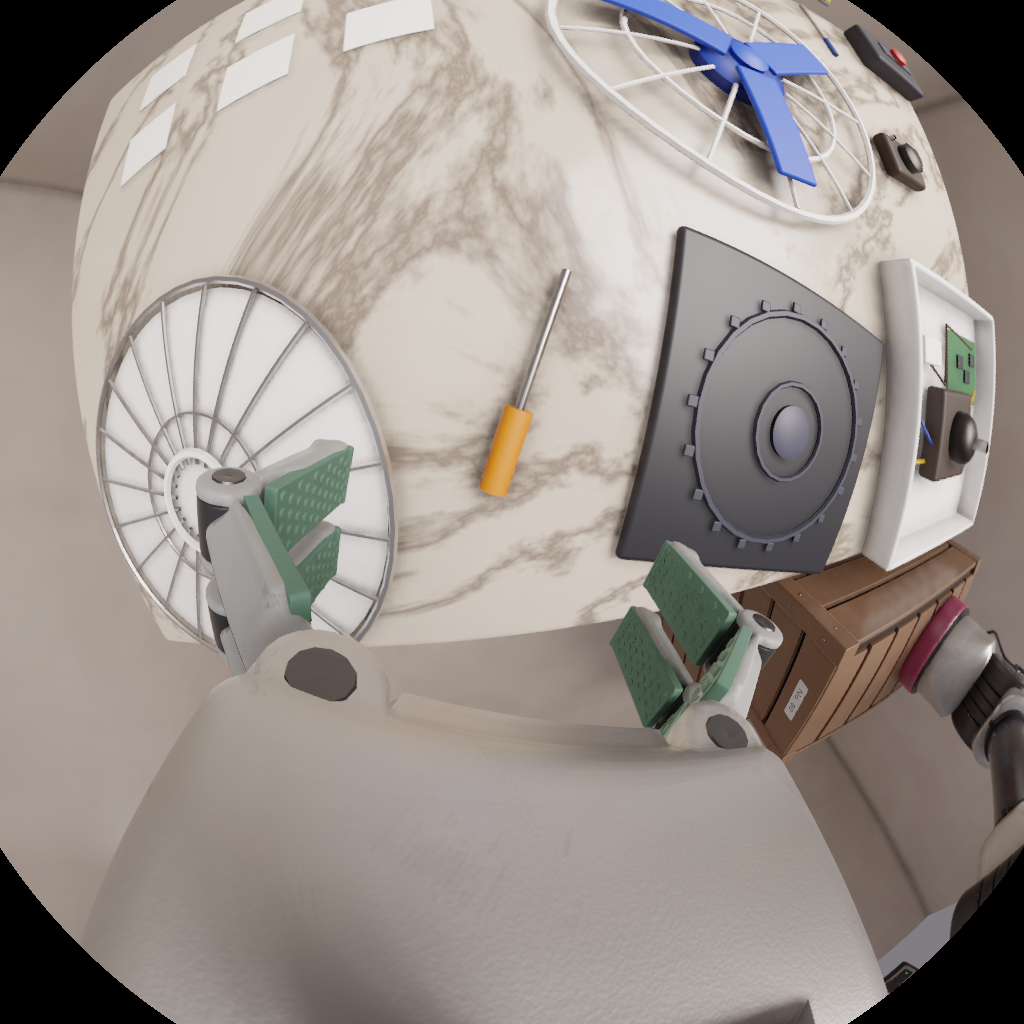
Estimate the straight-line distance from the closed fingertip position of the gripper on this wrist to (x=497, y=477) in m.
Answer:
0.145

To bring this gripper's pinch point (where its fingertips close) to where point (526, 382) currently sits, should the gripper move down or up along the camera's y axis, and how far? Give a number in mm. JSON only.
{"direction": "up", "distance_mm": 108}

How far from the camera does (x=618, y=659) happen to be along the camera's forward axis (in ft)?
0.436

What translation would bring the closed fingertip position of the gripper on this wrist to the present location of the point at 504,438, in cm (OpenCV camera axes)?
(0.0, -6.8, 12.9)

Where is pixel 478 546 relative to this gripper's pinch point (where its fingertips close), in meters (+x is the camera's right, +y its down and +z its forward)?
(-0.023, 0.013, 0.183)

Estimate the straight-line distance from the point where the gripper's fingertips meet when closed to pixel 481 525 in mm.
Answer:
177

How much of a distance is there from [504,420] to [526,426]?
0.053 ft

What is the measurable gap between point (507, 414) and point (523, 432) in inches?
0.68

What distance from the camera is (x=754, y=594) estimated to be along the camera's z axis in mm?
475

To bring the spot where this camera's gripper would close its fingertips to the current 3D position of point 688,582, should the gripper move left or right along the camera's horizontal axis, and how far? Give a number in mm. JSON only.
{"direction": "right", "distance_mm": 62}

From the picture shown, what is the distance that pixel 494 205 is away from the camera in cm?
20.9

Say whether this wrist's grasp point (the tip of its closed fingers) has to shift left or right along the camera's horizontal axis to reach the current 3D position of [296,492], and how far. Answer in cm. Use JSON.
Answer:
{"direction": "left", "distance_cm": 4.7}

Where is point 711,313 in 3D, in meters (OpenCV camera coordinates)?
(0.156, -0.155, 0.230)

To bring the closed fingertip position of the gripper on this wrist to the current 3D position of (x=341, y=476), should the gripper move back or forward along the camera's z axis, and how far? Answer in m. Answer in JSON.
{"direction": "back", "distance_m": 0.022}

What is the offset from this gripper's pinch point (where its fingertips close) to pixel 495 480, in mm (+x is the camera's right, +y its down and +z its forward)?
(-7, -39, 139)

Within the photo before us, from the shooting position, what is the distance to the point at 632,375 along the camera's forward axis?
0.859 feet

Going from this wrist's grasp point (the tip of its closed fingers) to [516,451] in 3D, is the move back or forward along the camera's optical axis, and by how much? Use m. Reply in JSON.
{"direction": "forward", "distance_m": 0.135}

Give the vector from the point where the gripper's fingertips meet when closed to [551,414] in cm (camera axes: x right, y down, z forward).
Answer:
(3.5, -9.0, 14.4)

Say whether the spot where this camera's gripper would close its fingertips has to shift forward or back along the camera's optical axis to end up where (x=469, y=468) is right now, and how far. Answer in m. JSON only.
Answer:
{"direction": "forward", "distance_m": 0.158}

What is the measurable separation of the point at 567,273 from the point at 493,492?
0.170 m
